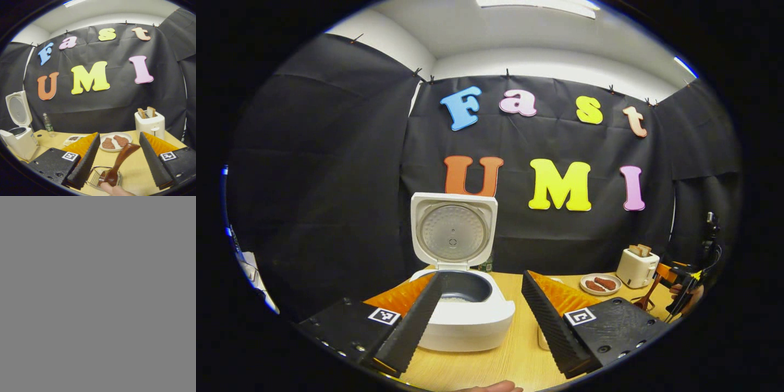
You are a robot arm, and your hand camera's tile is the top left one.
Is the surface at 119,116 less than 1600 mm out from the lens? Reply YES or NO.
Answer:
YES.
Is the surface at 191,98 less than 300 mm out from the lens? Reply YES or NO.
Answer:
NO.
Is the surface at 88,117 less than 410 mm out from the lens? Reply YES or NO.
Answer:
NO.
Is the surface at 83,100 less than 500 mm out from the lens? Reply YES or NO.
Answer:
NO.
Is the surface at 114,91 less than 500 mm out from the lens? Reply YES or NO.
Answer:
NO.
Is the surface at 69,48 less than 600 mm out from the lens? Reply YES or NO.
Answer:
NO.
